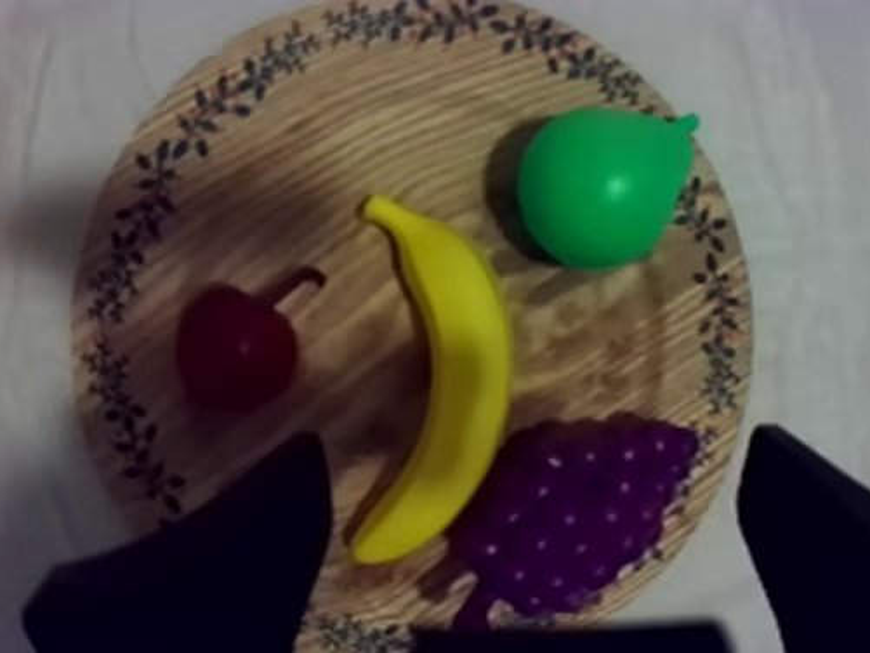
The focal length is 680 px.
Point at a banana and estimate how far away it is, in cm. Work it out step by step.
Location: (448, 389)
Opposite edges: (428, 541), (437, 223)
Span in the image = √((437 − 428)² + (541 − 223)²) = 318 px
True span ≈ 13.5 cm
Distance = focal length × true span ÷ span in the image = 680 × 13.5 ÷ 318 = 28.9 cm
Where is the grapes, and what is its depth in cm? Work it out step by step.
Location: (579, 511)
Opposite edges: (450, 530), (666, 509)
Span in the image = √((666 − 450)² + (530 − 509)²) = 217 px
True span ≈ 9.5 cm
Distance = focal length × true span ÷ span in the image = 680 × 9.5 ÷ 217 = 29.8 cm
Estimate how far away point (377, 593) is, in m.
0.292
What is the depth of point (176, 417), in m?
0.261
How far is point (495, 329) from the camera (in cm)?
27.5
